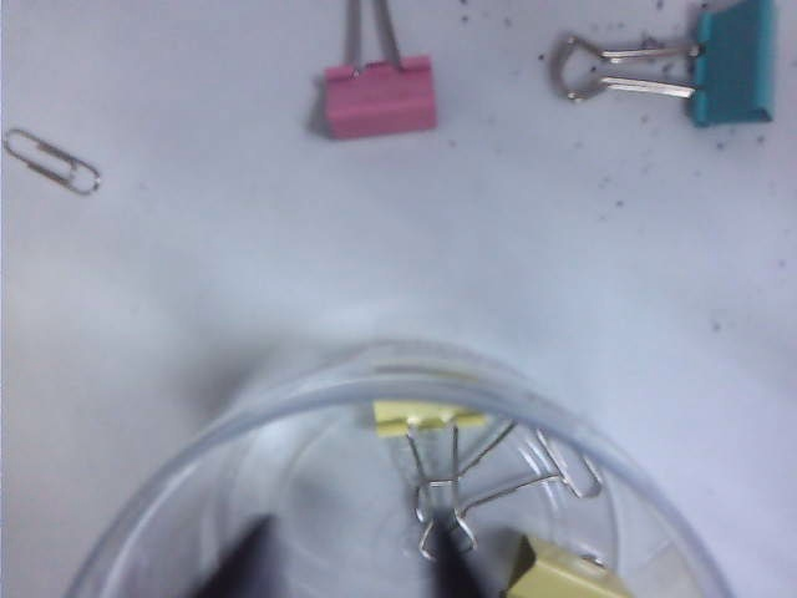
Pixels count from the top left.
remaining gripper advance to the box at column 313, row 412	4.3 cm.
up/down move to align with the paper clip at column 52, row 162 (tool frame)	4.0 cm up.
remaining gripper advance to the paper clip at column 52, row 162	7.7 cm.
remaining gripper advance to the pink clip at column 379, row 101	6.9 cm.
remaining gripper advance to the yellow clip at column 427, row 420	3.7 cm.
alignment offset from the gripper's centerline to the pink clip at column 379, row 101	0.2 cm to the right, then 5.6 cm up.
